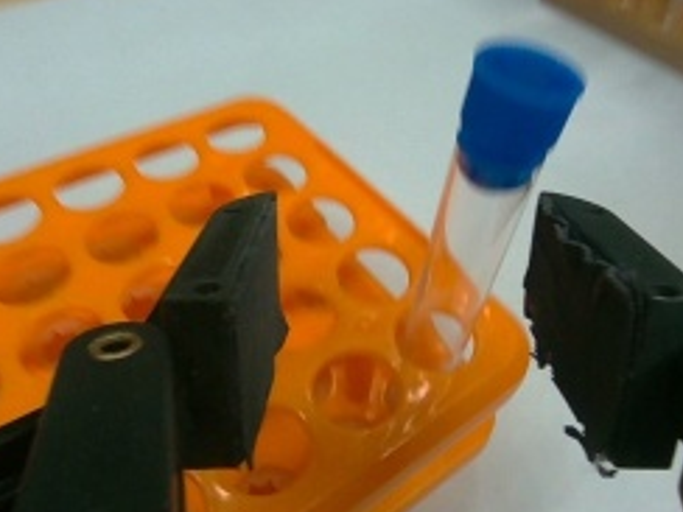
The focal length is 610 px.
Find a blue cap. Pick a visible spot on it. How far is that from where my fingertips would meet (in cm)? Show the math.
Where the fingertips would meet: pixel (401, 262), depth ≈ 11.4 cm
Blue cap: pixel (524, 88), depth ≈ 8.6 cm
Forward = object depth - fingertip depth = 8.6 - 11.4 = -2.8 cm
Right of the fingertips ≈ 1.5 cm
Down from the fingertips ≈ -2.6 cm
Total distance = √(forward² + right² + down²) = √((-2.8)² + 1.5² + (-2.6)²) = 4.1 cm
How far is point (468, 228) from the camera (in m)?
0.106
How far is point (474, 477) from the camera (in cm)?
16.4
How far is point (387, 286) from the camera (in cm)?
15.5
